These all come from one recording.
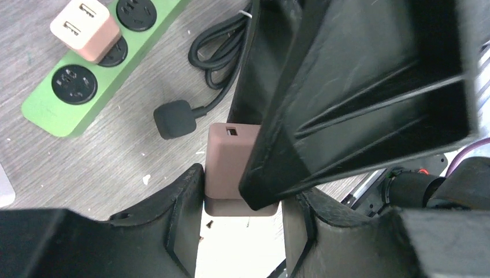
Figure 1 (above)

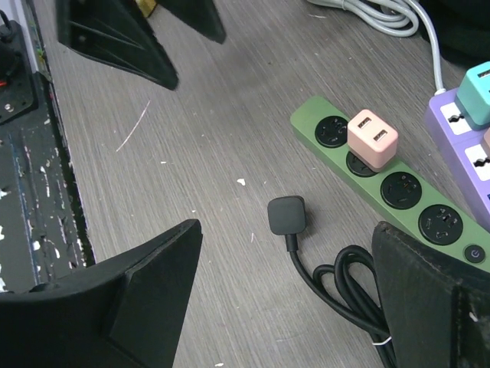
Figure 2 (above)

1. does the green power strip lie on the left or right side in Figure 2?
right
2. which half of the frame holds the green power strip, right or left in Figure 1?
left
